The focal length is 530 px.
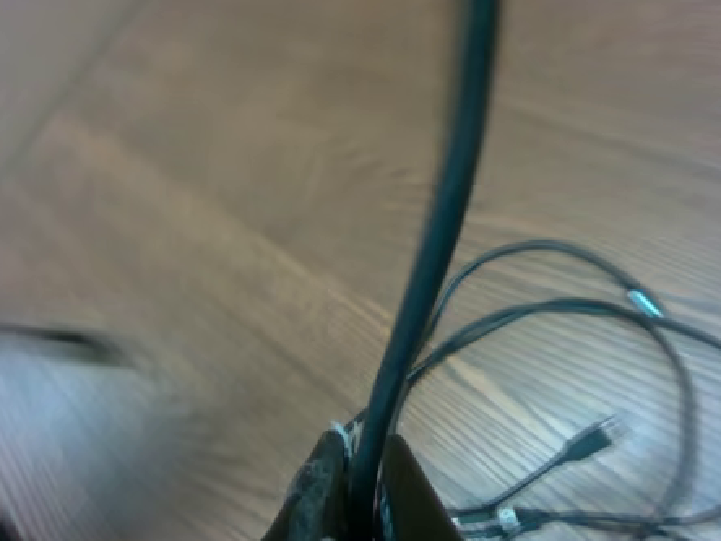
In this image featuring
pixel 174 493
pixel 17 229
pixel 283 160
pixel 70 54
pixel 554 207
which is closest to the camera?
pixel 554 207

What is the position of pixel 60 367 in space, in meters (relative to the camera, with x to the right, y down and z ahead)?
(-0.317, 0.103, 0.564)

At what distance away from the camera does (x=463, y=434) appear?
37.0 centimetres

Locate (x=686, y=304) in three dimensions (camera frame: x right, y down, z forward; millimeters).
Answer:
(216, 23, 342)

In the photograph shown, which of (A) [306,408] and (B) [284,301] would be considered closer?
(A) [306,408]

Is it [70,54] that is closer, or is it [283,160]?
[283,160]

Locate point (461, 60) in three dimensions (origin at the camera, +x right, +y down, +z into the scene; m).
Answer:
(0.098, -0.201, 0.500)

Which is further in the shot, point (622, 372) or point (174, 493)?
point (174, 493)

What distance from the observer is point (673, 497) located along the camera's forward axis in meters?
0.306

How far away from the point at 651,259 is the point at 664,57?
17.8cm

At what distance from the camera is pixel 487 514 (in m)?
0.345

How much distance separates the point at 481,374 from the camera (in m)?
0.380

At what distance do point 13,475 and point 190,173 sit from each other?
0.357 meters

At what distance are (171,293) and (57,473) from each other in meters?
0.200

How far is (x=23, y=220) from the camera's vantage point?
27.60 inches

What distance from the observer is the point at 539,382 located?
36.2cm

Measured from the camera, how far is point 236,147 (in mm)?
583

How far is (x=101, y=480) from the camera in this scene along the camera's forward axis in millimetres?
485

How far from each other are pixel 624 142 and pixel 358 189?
0.745 feet

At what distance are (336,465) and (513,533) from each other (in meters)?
0.309

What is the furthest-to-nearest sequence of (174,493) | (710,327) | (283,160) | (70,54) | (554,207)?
(70,54), (283,160), (174,493), (554,207), (710,327)

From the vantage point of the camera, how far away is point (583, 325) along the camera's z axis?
0.364 metres

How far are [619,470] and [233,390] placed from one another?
30.8 centimetres
